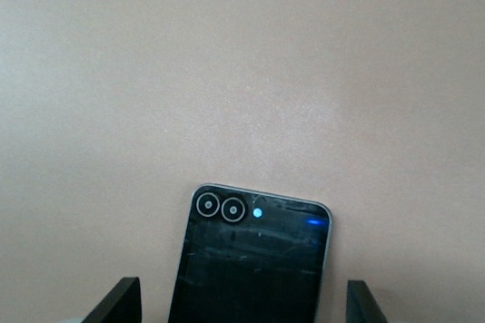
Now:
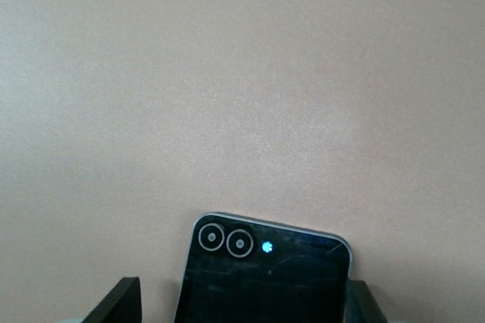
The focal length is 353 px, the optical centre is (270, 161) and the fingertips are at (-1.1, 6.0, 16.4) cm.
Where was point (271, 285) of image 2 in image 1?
[261, 248]
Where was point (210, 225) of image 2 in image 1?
[206, 194]
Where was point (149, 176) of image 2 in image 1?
[151, 153]
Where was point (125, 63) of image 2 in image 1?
[128, 51]
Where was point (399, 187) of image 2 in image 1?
[375, 160]
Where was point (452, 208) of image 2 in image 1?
[422, 178]
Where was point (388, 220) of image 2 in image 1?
[365, 189]
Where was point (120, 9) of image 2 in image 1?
[122, 1]
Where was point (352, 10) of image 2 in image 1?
[334, 1]
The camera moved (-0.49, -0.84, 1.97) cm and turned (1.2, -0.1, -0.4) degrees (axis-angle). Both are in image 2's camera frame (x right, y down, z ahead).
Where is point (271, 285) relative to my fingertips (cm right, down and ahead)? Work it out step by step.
In image 1: (261, 248)
Lens distortion: small
Without the rotation = (261, 248) rotated by (-1.2, 0.1, 0.4) degrees = (261, 256)
Shift in y = 256 − 285 = -29 px
Pixels from centre = 256 − 161 = 95 px
Depth = (focal length × move down − pixels from centre × move ahead) ÷ shift = (353 × (-0.84) − 95 × 1.97) ÷ (-29) = (-296.52 − 187.15) ÷ (-29) = -483.67 ÷ (-29) = 16.7 cm
Right of the camera = (x − centre x) × depth ÷ focal length = (271 − 270) × 16.7 ÷ 353 = 0.0 cm
Down from the camera = (y − centre y) × depth ÷ focal length = (285 − 161) × 16.7 ÷ 353 = 5.9 cm
From the fingertips = (right, down, depth) − fingertips = (0.0, 5.9, 16.7) − (-1.1, 6.0, 16.4) = (1.1, -0.1, 0.3) cm
Between the fingers? yes
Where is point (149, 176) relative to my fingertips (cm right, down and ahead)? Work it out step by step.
In image 1: (151, 153)
Lens distortion: small
Without the rotation = (151, 153) rotated by (-1.2, 0.1, 0.4) degrees = (152, 160)
Shift in y = 160 − 176 = -16 px
Pixels from centre = 160 − 161 = -1 px
Depth = (focal length × move down − pixels from centre × move ahead) ÷ shift = (353 × (-0.84) − (-1) × 1.97) ÷ (-16) = (-296.52 − (-1.97)) ÷ (-16) = -294.55 ÷ (-16) = 18.4 cm
Right of the camera = (x − centre x) × depth ÷ focal length = (149 − 270) × 18.4 ÷ 353 = -6.3 cm
Down from the camera = (y − centre y) × depth ÷ focal length = (176 − 161) × 18.4 ÷ 353 = 0.8 cm
From the fingertips = (right, down, depth) − fingertips = (-6.3, 0.8, 18.4) − (-1.1, 6.0, 16.4) = (-5.2, -5.2, 2.0) cm
Between the fingers? no
